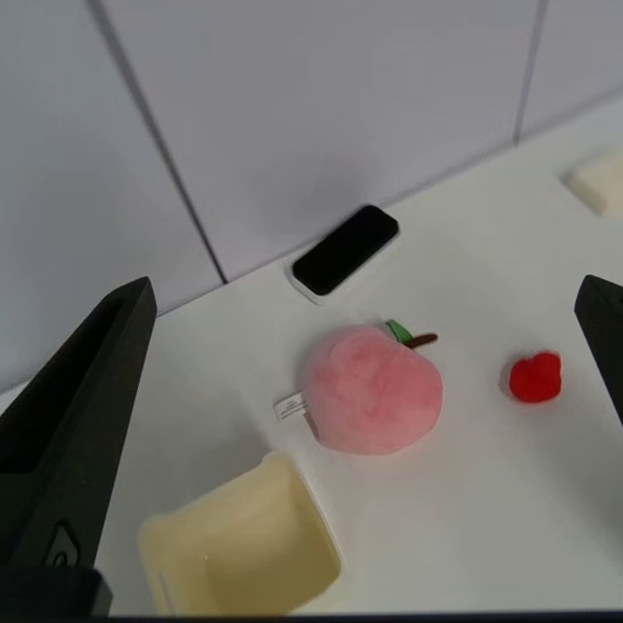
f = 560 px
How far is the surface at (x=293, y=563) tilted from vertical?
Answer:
84°
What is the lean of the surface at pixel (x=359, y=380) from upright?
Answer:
72°
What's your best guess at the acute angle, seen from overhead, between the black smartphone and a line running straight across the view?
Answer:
42°
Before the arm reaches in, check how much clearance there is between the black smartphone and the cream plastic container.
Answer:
22.0 cm
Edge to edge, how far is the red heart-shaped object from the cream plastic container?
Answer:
20.9 cm
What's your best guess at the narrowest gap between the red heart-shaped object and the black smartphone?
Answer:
19.2 cm
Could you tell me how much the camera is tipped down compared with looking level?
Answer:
56°
